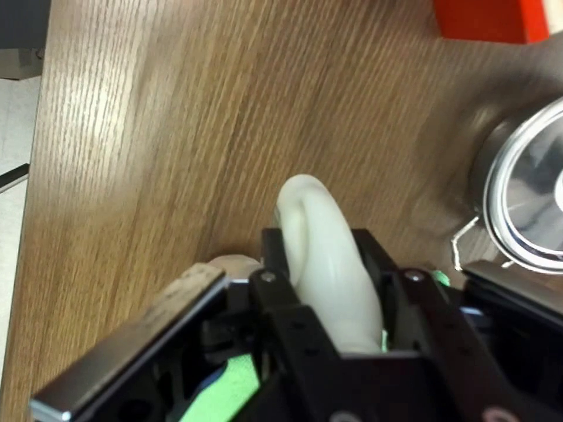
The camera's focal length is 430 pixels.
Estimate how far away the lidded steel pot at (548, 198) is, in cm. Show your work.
Actual span ≈ 8.7 cm
Opposite edges: (537, 109), (537, 271)
Span in the image = 271 - 109 = 162 px
Distance = focal length × actual span / span in the image = 430 × 8.7 / 162 = 23.1 cm
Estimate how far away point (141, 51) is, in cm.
23.0
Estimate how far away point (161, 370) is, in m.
0.093
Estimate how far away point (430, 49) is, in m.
0.228
